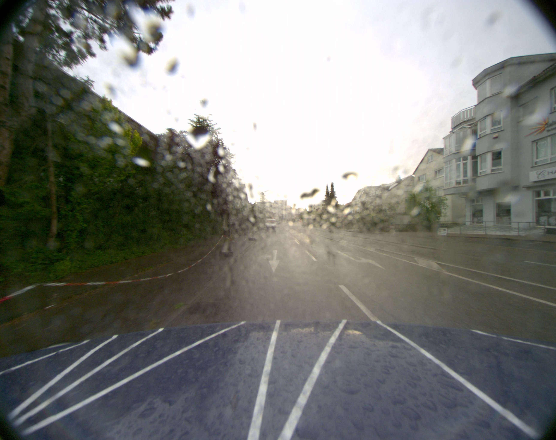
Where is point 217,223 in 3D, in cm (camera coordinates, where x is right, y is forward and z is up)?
(-583, 1857, -14)

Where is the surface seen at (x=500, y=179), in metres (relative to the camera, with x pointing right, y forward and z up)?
(16.26, 14.31, 3.16)

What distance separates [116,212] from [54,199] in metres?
4.13

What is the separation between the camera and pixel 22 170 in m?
5.34

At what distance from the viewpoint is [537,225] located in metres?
13.0

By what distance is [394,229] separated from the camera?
24.5 meters

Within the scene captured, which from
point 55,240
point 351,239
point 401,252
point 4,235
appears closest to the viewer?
point 4,235

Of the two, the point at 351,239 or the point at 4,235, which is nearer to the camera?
the point at 4,235

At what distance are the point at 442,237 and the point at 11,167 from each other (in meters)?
23.3

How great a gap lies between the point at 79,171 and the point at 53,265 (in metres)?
2.89

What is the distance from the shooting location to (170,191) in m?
8.94

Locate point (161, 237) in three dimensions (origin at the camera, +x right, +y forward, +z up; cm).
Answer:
(-628, 1045, -82)

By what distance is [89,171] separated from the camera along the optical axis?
6383mm

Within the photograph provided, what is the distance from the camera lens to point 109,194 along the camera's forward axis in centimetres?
785

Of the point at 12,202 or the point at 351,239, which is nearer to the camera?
the point at 12,202

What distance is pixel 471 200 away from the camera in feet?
59.6

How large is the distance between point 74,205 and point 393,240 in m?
18.5

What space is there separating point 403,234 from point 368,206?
1518 inches

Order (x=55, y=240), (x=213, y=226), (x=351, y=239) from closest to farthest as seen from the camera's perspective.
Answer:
(x=55, y=240)
(x=351, y=239)
(x=213, y=226)

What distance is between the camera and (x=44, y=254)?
560cm

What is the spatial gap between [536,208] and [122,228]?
24580 millimetres

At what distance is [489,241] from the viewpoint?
12149mm

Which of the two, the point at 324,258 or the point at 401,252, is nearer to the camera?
the point at 324,258
